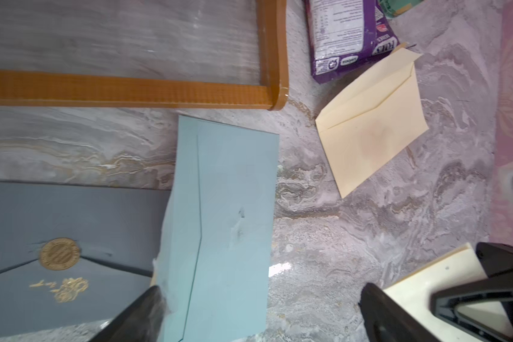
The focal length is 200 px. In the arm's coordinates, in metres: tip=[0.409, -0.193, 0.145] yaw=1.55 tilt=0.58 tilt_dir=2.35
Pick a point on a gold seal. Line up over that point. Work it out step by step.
Gold seal: pixel (60, 251)
Where the gripper would land: (211, 221)
Gap right in the image ≈ -0.121 m
Gap up in the image ≈ -0.010 m
Image right, in the arm's axes = (cos(yaw), sin(yaw)) = (cos(1.55), sin(1.55)) = (0.021, 1.000)
Image up, in the arm's axes = (-sin(yaw), cos(yaw)) = (-1.000, 0.021)
Move = gap right × image right + gap up × image up = -0.121 × (0.021, 1.000) + (-0.010) × (-1.000, 0.021) = (0.007, -0.121) m
Target = tip + move = (0.409, -0.193) + (0.007, -0.121) = (0.416, -0.314) m
Distance to move = √(0.007² + (-0.121)²) = 0.121 m
Lined up already (within 0.02 m)? 0.121 ≥ 0.02, so no
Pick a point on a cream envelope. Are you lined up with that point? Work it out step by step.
Cream envelope: pixel (371, 121)
Where the gripper would land: (211, 221)
Gap right in the image ≈ 0.234 m
Gap up in the image ≈ 0.114 m
Image right, in the arm's axes = (cos(yaw), sin(yaw)) = (cos(1.55), sin(1.55)) = (0.021, 1.000)
Image up, in the arm's axes = (-sin(yaw), cos(yaw)) = (-1.000, 0.021)
Move = gap right × image right + gap up × image up = 0.234 × (0.021, 1.000) + 0.114 × (-1.000, 0.021) = (-0.109, 0.236) m
Target = tip + move = (0.409, -0.193) + (-0.109, 0.236) = (0.300, 0.043) m
Distance to move = √((-0.109)² + 0.236²) = 0.260 m
Lined up (within 0.02 m)? 0.260 ≥ 0.02, so no
